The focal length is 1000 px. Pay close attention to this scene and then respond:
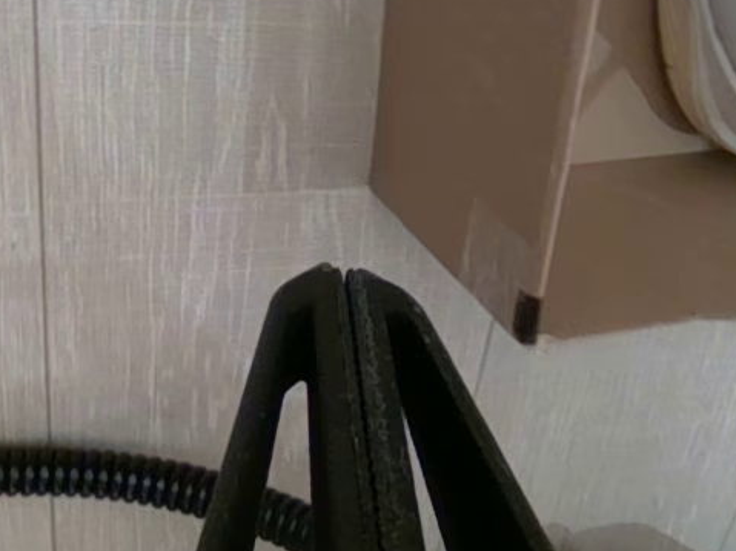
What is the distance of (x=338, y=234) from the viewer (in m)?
0.425

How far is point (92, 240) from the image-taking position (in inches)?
15.09

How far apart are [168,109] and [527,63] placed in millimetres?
143

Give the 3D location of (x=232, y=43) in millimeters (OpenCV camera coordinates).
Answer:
(-51, -85, 370)

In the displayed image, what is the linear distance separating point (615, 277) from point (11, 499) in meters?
0.270

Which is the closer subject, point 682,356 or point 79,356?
point 79,356

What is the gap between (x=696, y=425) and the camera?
570 millimetres

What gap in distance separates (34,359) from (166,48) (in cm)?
13.8

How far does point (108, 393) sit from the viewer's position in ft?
1.375

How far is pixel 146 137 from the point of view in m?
0.373

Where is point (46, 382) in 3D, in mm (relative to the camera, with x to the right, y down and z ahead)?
(-136, 45, 405)

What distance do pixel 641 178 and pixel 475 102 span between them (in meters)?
0.137

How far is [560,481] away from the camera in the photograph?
54.9cm

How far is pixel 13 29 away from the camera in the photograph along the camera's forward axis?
1.106 feet

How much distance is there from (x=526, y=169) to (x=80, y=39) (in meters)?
0.162

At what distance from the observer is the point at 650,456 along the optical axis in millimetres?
567

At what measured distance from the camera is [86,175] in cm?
37.1

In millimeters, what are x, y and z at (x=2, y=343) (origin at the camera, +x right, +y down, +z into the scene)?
(-149, 27, 389)

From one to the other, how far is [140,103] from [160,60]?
0.057 ft
